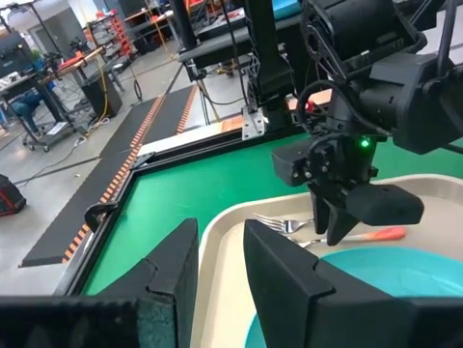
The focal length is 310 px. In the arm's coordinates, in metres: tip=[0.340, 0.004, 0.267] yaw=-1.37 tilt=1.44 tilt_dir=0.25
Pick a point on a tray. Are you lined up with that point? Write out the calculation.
Tray: at (455, 232)
Where the gripper would land, going straight down: below the image
Gap right in the image ≈ 0.238 m
Gap up in the image ≈ 0.225 m
Image right, in the arm's axes = (cos(yaw), sin(yaw)) = (cos(-1.37), sin(-1.37)) = (0.199, -0.980)
Image up, in the arm's axes = (-sin(yaw), cos(yaw)) = (0.980, 0.199)
Move = gap right × image right + gap up × image up = 0.238 × (0.199, -0.980) + 0.225 × (0.980, 0.199) = (0.268, -0.188) m
New position = tip + move = (0.340, 0.004) + (0.268, -0.188) = (0.608, -0.184) m
Distance to move = √(0.268² + (-0.188)²) = 0.327 m
Lined up (within 0.02 m)? 0.327 ≥ 0.02, so no
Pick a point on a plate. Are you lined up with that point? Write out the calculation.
Plate: at (408, 272)
Where the gripper would land, going straight down: below the image
Gap right in the image ≈ 0.150 m
Gap up in the image ≈ 0.170 m
Image right, in the arm's axes = (cos(yaw), sin(yaw)) = (cos(-1.37), sin(-1.37)) = (0.199, -0.980)
Image up, in the arm's axes = (-sin(yaw), cos(yaw)) = (0.980, 0.199)
Move = gap right × image right + gap up × image up = 0.150 × (0.199, -0.980) + 0.170 × (0.980, 0.199) = (0.196, -0.113) m
New position = tip + move = (0.340, 0.004) + (0.196, -0.113) = (0.536, -0.109) m
Distance to move = √(0.196² + (-0.113)²) = 0.226 m
Lined up (within 0.02 m)? 0.226 ≥ 0.02, so no
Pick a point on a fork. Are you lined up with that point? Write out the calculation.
Fork: at (285, 226)
Where the gripper would land, going straight down: below the image
Gap right in the image ≈ 0.046 m
Gap up in the image ≈ 0.322 m
Image right, in the arm's axes = (cos(yaw), sin(yaw)) = (cos(-1.37), sin(-1.37)) = (0.199, -0.980)
Image up, in the arm's axes = (-sin(yaw), cos(yaw)) = (0.980, 0.199)
Move = gap right × image right + gap up × image up = 0.046 × (0.199, -0.980) + 0.322 × (0.980, 0.199) = (0.325, 0.019) m
New position = tip + move = (0.340, 0.004) + (0.325, 0.019) = (0.665, 0.023) m
Distance to move = √(0.325² + 0.019²) = 0.326 m
Lined up (within 0.02 m)? 0.326 ≥ 0.02, so no
